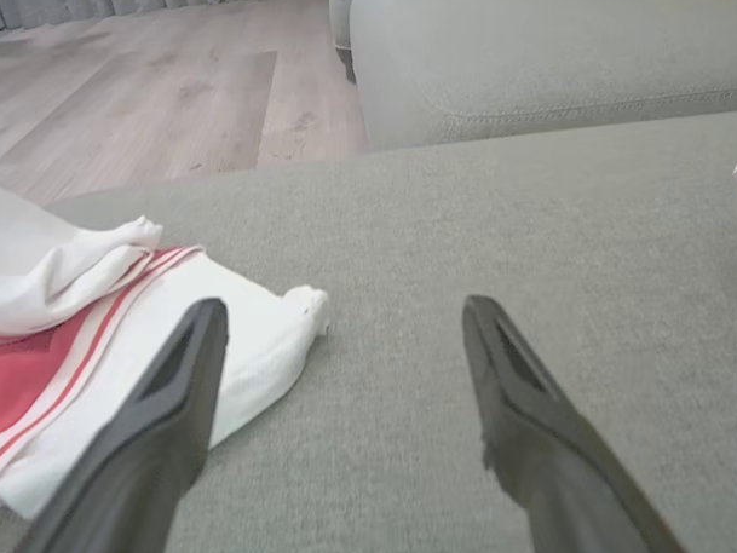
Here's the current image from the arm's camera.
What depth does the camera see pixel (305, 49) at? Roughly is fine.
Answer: 2270mm.
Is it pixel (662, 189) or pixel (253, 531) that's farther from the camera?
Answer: Pixel (662, 189).
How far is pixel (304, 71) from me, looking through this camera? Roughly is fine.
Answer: 1984mm.
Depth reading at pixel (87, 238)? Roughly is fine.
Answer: 302mm.
